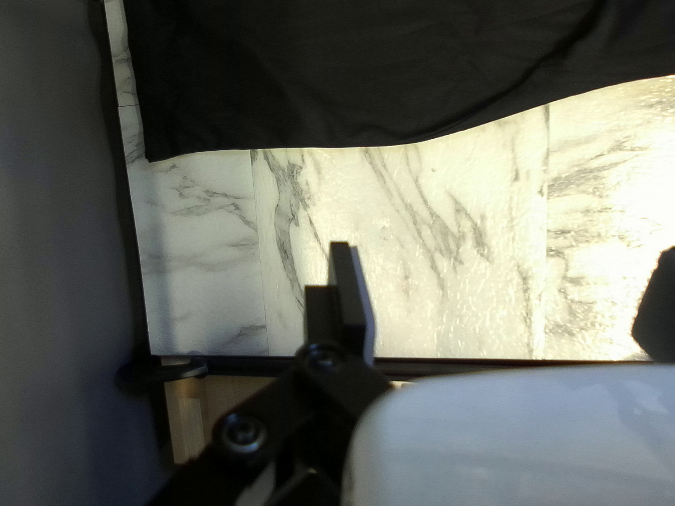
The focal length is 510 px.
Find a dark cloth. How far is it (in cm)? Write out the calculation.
Position in the image: (273, 72)
Opposite edges: (136, 80), (632, 80)
Apparent size = 632 - 136 = 496 px
Real size ≈ 50.5 cm
Distance = focal length · real size / apparent size = 510 · 50.5 / 496 = 51.9 cm
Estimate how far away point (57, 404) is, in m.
0.53
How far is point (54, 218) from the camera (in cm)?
52.7
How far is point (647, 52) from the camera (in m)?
0.46
